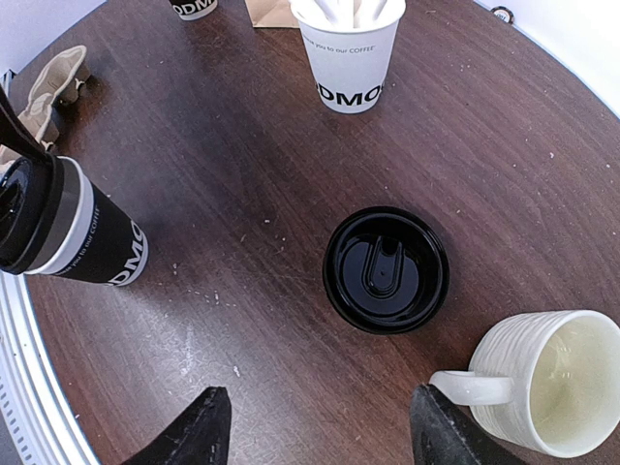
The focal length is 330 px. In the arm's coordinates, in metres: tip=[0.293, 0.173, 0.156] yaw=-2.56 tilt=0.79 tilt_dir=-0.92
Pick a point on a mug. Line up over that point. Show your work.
Mug: at (542, 387)
Going straight down, the gripper lands at: (333, 375)
Gap right in the picture: about 0.168 m
Gap up in the picture: about -0.030 m
Picture right, in the arm's axes = (cos(yaw), sin(yaw)) = (cos(-2.56), sin(-2.56)) = (-0.836, -0.549)
Picture up, in the arm's axes = (-sin(yaw), cos(yaw)) = (0.549, -0.836)
Move = gap right * picture right + gap up * picture up = 0.168 * (-0.836, -0.549) + (-0.030) * (0.549, -0.836) = (-0.157, -0.067) m
Goal = tip + move = (0.293, 0.173) + (-0.157, -0.067) = (0.136, 0.106) m
Distance to move = sqrt((-0.157)^2 + (-0.067)^2) = 0.171 m
Already lined up (within 0.02 m)? 0.171 >= 0.02, so no
